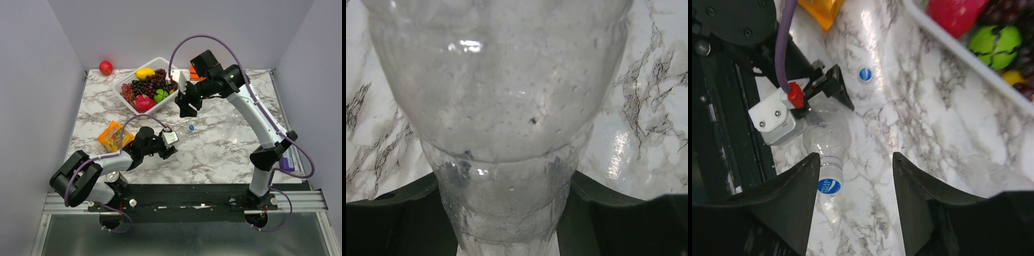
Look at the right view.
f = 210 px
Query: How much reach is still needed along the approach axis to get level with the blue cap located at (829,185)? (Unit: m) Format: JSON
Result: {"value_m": 0.013}
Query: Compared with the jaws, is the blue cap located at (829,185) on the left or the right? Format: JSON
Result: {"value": "left"}
